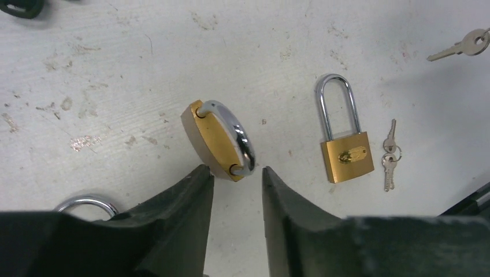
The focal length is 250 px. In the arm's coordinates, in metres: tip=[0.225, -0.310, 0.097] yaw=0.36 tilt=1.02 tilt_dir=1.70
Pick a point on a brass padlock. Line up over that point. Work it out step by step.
Brass padlock: at (348, 158)
Where the gripper would land: (230, 169)
Offset right in the picture ≈ 0.149 m
Offset up in the picture ≈ 0.011 m
Picture right, in the arm's axes = (cos(yaw), sin(yaw)) = (cos(0.36), sin(0.36)) = (0.936, 0.352)
Picture up, in the arm's axes = (-sin(yaw), cos(yaw)) = (-0.352, 0.936)
Move = offset right * picture right + offset up * picture up = 0.149 * (0.936, 0.352) + 0.011 * (-0.352, 0.936) = (0.136, 0.063) m
Goal = tip + move = (0.225, -0.310) + (0.136, 0.063) = (0.361, -0.247) m
Distance to move = sqrt(0.136^2 + 0.063^2) = 0.150 m
Lined up to begin with (within 0.02 m)? 0.150 >= 0.02, so no
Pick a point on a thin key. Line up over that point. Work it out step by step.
Thin key: at (388, 143)
Where the gripper would land: (230, 169)
Offset right in the picture ≈ 0.223 m
Offset up in the picture ≈ 0.029 m
Picture right, in the arm's axes = (cos(yaw), sin(yaw)) = (cos(0.36), sin(0.36)) = (0.936, 0.352)
Picture up, in the arm's axes = (-sin(yaw), cos(yaw)) = (-0.352, 0.936)
Move = offset right * picture right + offset up * picture up = 0.223 * (0.936, 0.352) + 0.029 * (-0.352, 0.936) = (0.199, 0.106) m
Goal = tip + move = (0.225, -0.310) + (0.199, 0.106) = (0.424, -0.204) m
Distance to move = sqrt(0.199^2 + 0.106^2) = 0.225 m
Lined up to begin with (within 0.02 m)? 0.225 >= 0.02, so no
